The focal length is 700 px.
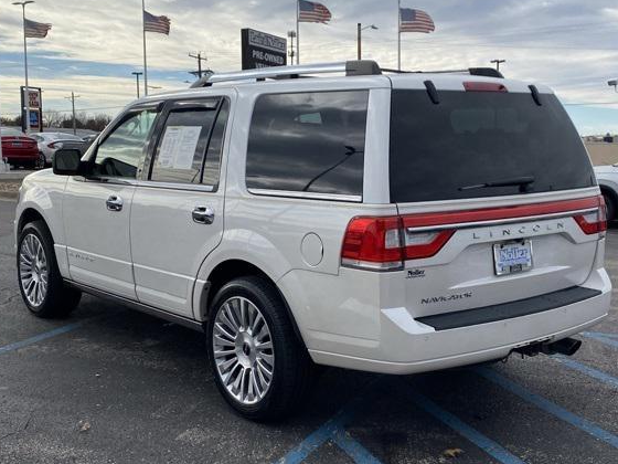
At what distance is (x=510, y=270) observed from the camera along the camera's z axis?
370 cm

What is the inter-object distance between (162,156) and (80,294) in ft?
6.98

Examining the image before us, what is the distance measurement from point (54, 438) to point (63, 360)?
1.35 m

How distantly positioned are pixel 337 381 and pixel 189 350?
4.26 ft

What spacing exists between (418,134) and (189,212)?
61.9 inches

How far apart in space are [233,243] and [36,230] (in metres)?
2.73

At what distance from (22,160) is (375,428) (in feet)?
81.1

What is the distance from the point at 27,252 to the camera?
20.4 feet

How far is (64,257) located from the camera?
565cm

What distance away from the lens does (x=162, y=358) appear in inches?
204

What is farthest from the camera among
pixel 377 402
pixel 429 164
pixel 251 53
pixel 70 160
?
pixel 251 53

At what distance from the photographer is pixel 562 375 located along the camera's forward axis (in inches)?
187

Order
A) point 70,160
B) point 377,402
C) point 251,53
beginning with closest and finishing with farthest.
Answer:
point 377,402, point 70,160, point 251,53

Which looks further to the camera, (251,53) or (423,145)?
(251,53)

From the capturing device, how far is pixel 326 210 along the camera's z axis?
3.52 m

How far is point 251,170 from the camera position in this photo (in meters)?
4.03

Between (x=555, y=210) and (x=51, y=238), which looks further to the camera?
(x=51, y=238)

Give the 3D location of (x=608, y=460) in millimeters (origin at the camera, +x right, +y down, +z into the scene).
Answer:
(1513, 1151, 3524)

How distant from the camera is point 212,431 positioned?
3.91 meters

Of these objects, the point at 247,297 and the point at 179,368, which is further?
the point at 179,368

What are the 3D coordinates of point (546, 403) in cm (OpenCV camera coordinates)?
(145, 105, 427)

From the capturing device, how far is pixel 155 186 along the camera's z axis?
4.66 m

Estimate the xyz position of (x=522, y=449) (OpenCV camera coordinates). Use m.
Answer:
(1.12, 1.14, 3.67)
